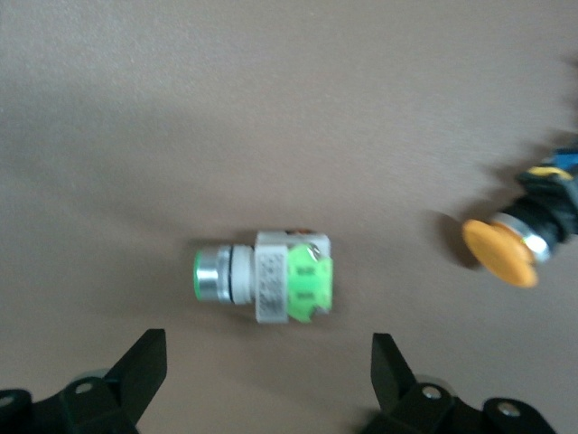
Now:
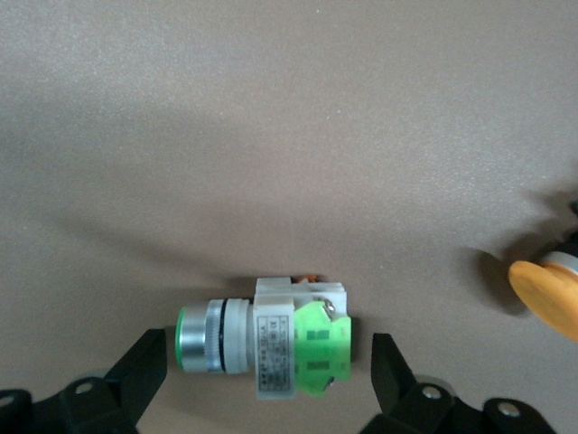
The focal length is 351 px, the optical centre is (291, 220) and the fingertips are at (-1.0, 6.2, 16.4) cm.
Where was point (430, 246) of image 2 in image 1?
[400, 208]
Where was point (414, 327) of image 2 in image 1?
[386, 276]
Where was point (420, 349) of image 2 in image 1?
[392, 296]
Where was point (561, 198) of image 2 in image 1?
[509, 171]
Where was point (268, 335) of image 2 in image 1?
[267, 270]
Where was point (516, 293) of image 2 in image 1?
[468, 247]
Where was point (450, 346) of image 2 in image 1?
[416, 293]
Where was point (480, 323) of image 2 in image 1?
[441, 273]
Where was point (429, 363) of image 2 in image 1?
[399, 308]
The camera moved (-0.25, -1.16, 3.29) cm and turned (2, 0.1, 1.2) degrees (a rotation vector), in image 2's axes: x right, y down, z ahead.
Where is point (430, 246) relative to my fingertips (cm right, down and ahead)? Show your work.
In image 1: (400, 208)
Lens distortion: small
With the camera's turn undone = (400, 208) rotated by (-2, -0.1, -1.2) degrees = (399, 218)
Parallax in x = 399 − 430 = -31 px
Pixels from centre = 399 − 291 = 108 px
Depth = (focal length × move right − pixels from centre × move ahead) ÷ parallax = (351 × (-0.25) − 108 × 3.29) ÷ (-31) = (-87.75 − 355.32) ÷ (-31) = -443.07 ÷ (-31) = 14.3 cm
Right of the camera = (x − centre x) × depth ÷ focal length = (430 − 291) × 14.3 ÷ 351 = 5.7 cm
Down from the camera = (y − centre y) × depth ÷ focal length = (246 − 220) × 14.3 ÷ 351 = 1.1 cm
From the fingertips = (right, down, depth) − fingertips = (5.7, 1.1, 14.3) − (-1.0, 6.2, 16.4) = (6.7, -5.1, -2.1) cm
If I closed now, would that point be between the fingertips? no
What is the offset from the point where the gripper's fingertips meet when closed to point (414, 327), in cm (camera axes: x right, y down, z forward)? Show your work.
In image 1: (386, 276)
Lens distortion: small
With the camera's turn undone = (386, 276) rotated by (-2, -0.1, -1.2) degrees = (387, 287)
Parallax in y = 287 − 327 = -40 px
Pixels from centre = 287 − 220 = 67 px
Depth = (focal length × move down − pixels from centre × move ahead) ÷ parallax = (351 × (-1.16) − 67 × 3.29) ÷ (-40) = (-407.16 − 220.43) ÷ (-40) = -627.59 ÷ (-40) = 15.7 cm
Right of the camera = (x − centre x) × depth ÷ focal length = (414 − 291) × 15.7 ÷ 351 = 5.5 cm
Down from the camera = (y − centre y) × depth ÷ focal length = (327 − 220) × 15.7 ÷ 351 = 4.8 cm
From the fingertips = (right, down, depth) − fingertips = (5.5, 4.8, 15.7) − (-1.0, 6.2, 16.4) = (6.5, -1.4, -0.7) cm
If I closed now, would that point be between the fingertips? no
